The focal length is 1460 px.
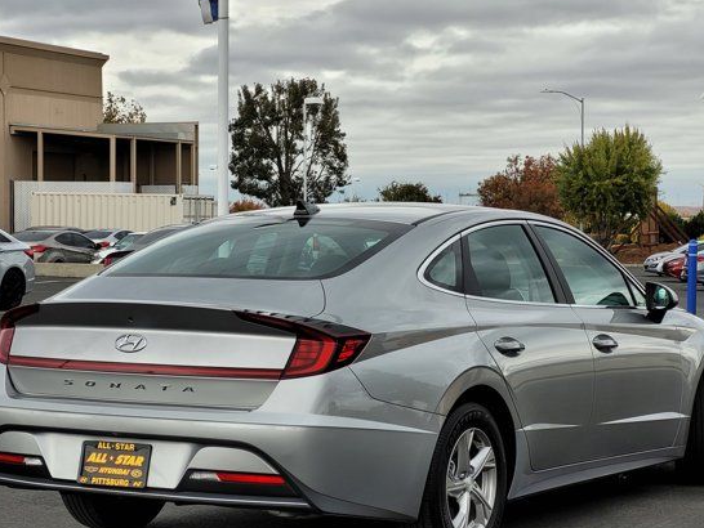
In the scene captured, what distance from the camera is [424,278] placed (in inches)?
249

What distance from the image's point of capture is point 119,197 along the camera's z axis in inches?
2122

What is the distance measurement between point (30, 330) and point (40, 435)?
464 mm

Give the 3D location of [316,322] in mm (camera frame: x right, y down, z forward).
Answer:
(-137, 226, 5641)

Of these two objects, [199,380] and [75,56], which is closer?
[199,380]

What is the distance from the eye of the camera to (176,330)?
225 inches

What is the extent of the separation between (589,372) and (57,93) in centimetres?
5660

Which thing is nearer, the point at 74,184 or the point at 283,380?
the point at 283,380

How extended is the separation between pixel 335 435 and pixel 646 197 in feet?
195

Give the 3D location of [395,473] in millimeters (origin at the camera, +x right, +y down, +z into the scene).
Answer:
(169, 821, 5731)

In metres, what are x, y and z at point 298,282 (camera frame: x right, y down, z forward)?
(-0.22, 0.08, 5.97)

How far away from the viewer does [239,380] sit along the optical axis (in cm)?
558

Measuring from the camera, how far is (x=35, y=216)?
54.2 m

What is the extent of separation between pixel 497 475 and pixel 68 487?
1853mm

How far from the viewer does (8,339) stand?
616 centimetres

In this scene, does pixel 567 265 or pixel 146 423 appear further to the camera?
pixel 567 265

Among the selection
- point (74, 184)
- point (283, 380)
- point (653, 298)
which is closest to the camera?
point (283, 380)

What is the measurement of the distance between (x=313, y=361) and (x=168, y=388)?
59cm

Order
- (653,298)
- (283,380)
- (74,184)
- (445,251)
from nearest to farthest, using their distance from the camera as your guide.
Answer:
(283,380), (445,251), (653,298), (74,184)

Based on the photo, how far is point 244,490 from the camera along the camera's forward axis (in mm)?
5532

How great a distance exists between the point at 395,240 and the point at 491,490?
1.17 metres

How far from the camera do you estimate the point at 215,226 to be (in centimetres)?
704

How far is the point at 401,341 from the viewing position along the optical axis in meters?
5.87
